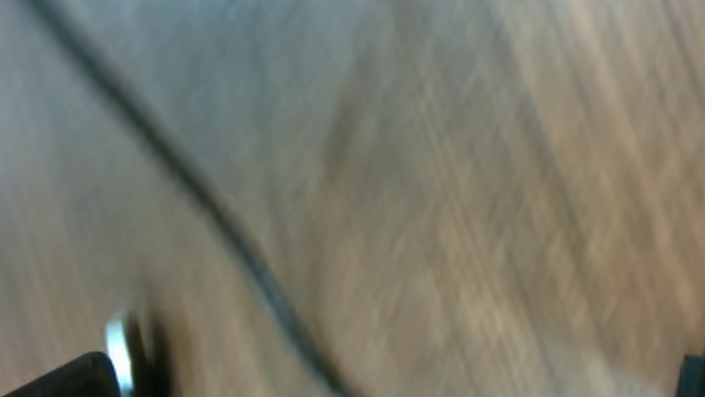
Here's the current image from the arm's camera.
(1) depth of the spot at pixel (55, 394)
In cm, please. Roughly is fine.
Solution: 8 cm
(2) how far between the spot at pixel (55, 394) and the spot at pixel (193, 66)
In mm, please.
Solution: 77 mm
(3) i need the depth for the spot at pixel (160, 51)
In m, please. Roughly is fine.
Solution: 0.14 m
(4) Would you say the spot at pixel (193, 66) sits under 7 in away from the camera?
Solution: Yes
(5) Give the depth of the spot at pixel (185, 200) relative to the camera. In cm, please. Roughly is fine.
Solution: 14 cm
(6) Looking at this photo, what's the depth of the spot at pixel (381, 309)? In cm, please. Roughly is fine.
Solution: 12 cm
